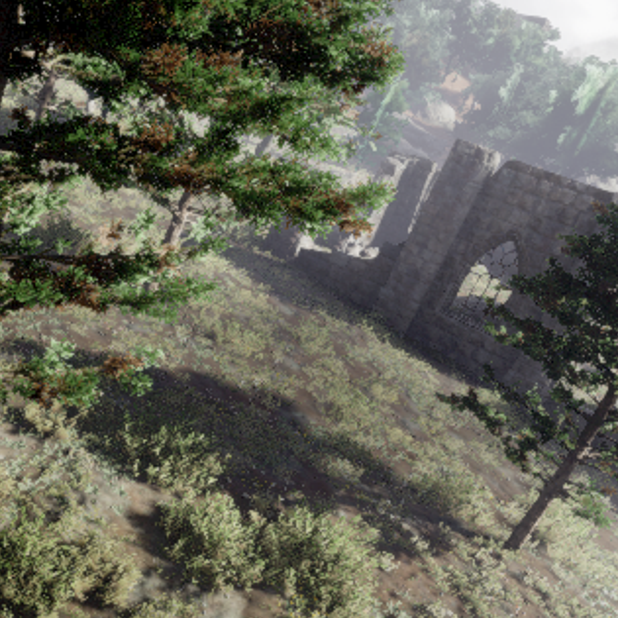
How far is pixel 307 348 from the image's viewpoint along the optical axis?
17320mm

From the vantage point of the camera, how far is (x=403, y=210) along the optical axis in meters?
32.6

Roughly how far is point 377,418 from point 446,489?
2324 mm

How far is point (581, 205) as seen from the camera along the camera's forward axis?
2081 centimetres

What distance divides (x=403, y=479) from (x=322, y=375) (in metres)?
3.93

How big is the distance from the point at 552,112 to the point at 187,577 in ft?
193

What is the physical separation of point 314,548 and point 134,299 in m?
4.83

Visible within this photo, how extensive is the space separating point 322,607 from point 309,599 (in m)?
0.30

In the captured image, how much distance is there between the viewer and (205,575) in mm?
8075

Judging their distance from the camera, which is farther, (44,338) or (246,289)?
(246,289)

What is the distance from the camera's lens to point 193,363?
1378 centimetres

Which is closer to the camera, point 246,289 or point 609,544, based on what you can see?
point 609,544

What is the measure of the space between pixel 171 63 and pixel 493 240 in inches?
719

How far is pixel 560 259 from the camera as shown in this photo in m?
21.0

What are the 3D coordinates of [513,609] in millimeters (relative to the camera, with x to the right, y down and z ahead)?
(3344, 5088, 10844)

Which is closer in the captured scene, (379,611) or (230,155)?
(230,155)

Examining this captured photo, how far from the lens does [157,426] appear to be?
10.4 metres

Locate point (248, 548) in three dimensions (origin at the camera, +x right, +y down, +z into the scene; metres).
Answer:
(-0.91, 3.57, 8.97)

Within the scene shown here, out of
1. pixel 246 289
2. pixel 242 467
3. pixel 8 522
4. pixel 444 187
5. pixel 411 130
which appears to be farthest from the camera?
pixel 411 130

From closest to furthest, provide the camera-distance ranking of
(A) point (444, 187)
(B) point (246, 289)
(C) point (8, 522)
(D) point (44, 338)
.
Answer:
1. (C) point (8, 522)
2. (D) point (44, 338)
3. (B) point (246, 289)
4. (A) point (444, 187)

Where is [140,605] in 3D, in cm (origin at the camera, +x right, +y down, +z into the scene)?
(-202, 360, 700)

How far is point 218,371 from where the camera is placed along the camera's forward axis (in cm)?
1404

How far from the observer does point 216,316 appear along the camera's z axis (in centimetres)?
1654
